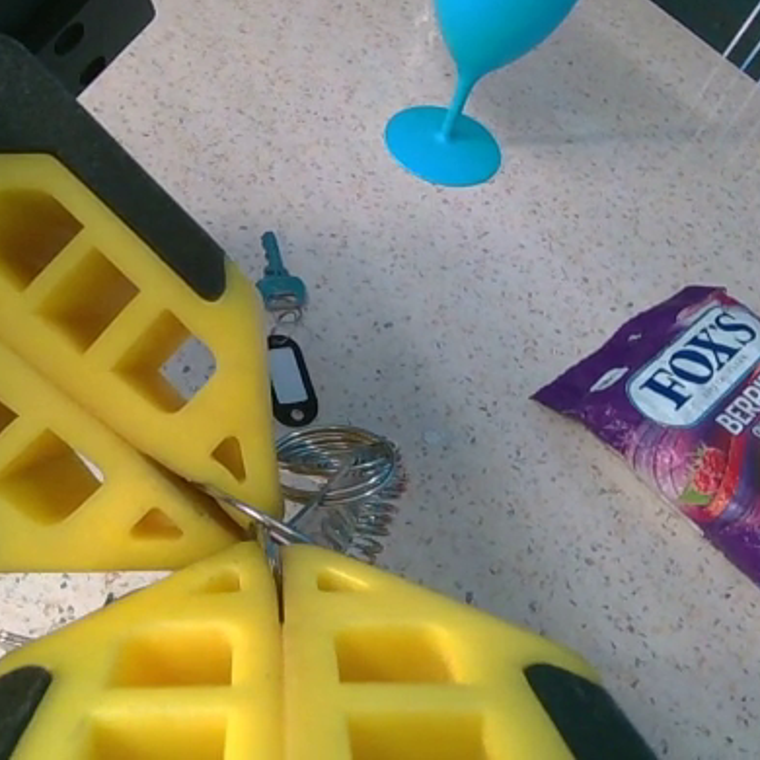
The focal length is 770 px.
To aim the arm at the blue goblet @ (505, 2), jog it 10.8 cm to the right and 3.9 cm up.
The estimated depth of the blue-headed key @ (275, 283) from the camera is 39.2 cm.
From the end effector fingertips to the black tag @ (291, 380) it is 26.5 cm.
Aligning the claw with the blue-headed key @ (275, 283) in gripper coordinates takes 0.2 cm to the left and 9.4 cm down.
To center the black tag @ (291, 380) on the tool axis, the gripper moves 0.6 cm to the right and 12.0 cm down.
